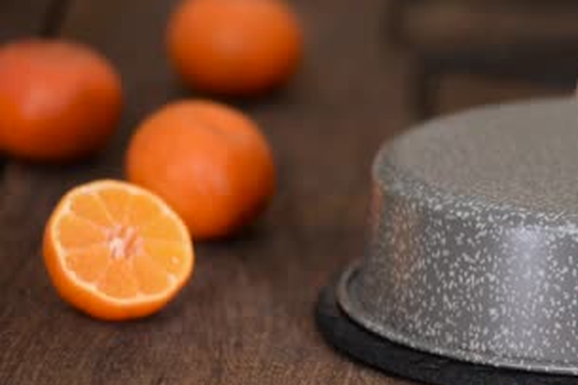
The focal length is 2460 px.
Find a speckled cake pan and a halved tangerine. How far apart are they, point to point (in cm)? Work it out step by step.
Speckled cake pan: pixel (542, 247), depth: about 84.5 cm
Halved tangerine: pixel (116, 251), depth: about 91.4 cm
Difference across the image: about 15.9 cm
Depth difference = 91.4 - 84.5 = 6.9 cm
Straight-line distance = sqrt(difference across the image^2 + depth difference^2) = sqrt(15.9^2 + 6.9^2) = 17.3 cm
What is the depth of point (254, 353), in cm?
89.1
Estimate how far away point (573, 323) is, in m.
0.85
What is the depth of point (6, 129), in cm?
107.6
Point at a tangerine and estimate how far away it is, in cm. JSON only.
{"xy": [203, 165], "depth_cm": 99.5}
